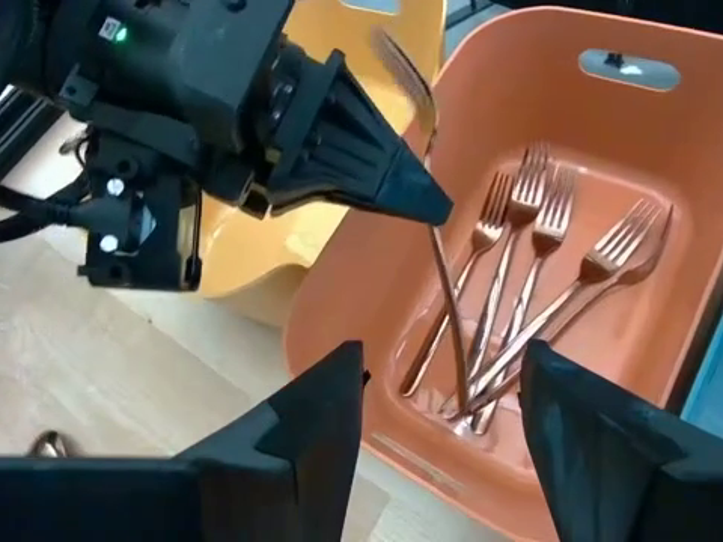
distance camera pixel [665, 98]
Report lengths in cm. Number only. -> 28.7
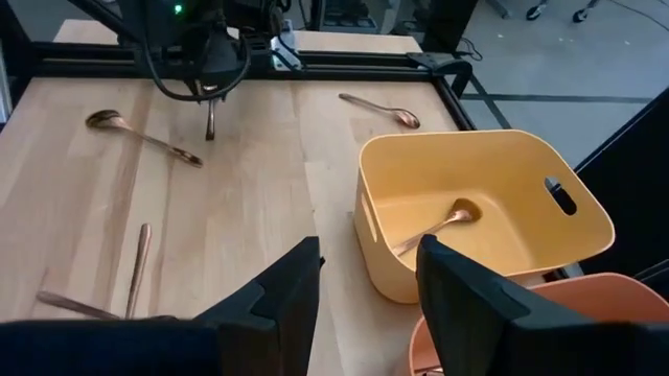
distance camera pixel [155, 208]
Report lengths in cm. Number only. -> 43.7
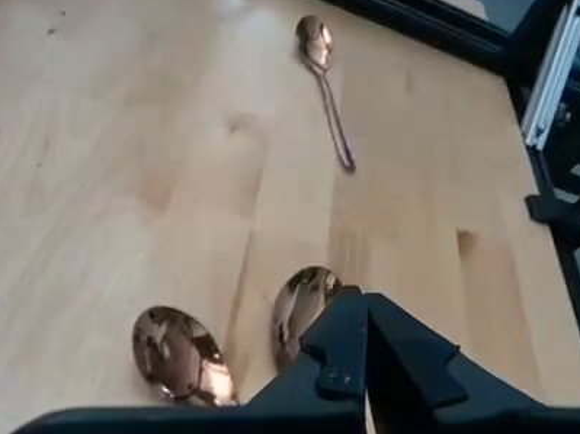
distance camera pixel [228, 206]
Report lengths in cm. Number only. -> 27.3
